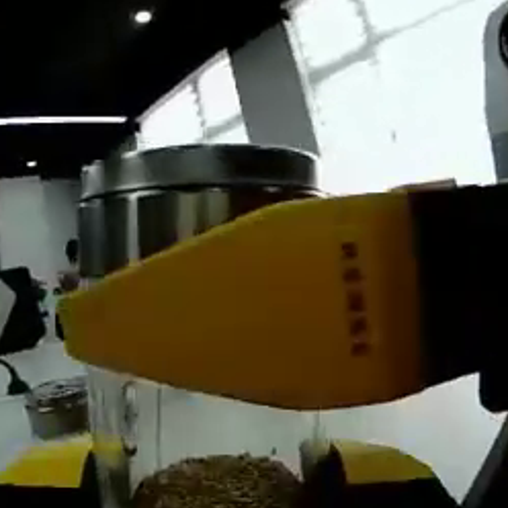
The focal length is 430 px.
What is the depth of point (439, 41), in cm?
201.4
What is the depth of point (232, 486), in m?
0.08
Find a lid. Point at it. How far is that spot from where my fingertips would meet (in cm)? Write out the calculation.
Where the fingertips would meet: pixel (208, 422), depth ≈ 12.4 cm
Lid: pixel (177, 166), depth ≈ 6.9 cm
Forward = object depth - fingertip depth = 6.9 - 12.4 = -5.5 cm
Right of the fingertips ≈ -0.4 cm
Down from the fingertips ≈ -6.5 cm
Straight-line distance = √(forward² + right² + down²) = √((-5.5)² + (-0.4)² + (-6.5)²) = 8.5 cm
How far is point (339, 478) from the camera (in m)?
0.09
